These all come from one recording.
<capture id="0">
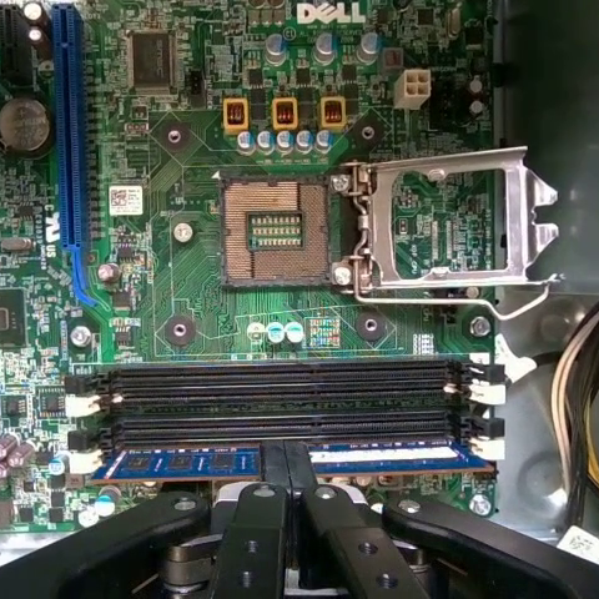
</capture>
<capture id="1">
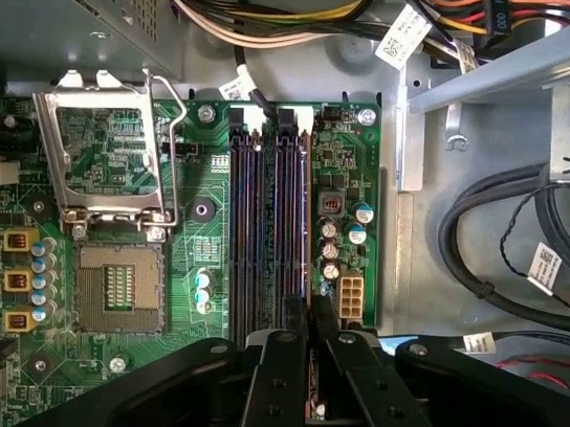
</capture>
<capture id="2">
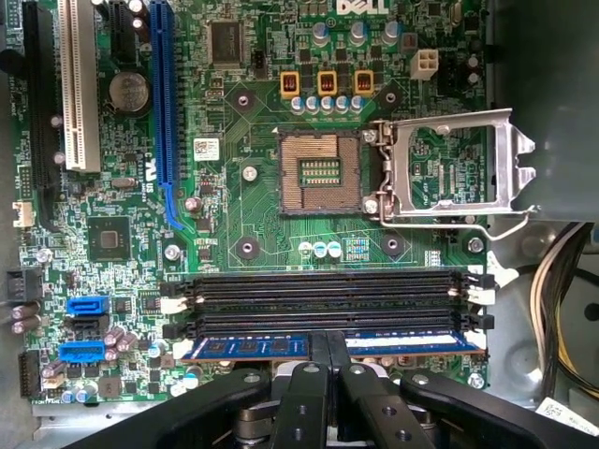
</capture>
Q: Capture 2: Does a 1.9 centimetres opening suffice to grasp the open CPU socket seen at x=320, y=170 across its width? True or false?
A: False.
